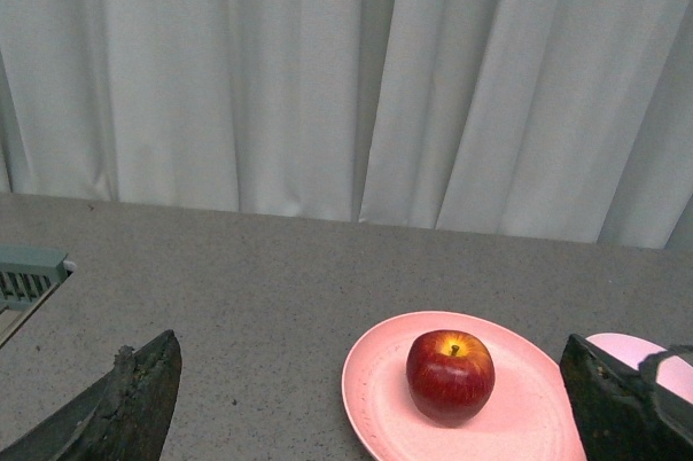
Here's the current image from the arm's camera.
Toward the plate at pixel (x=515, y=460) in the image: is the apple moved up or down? down
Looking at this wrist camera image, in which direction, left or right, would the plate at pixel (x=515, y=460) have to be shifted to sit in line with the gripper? left
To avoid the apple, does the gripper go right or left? left
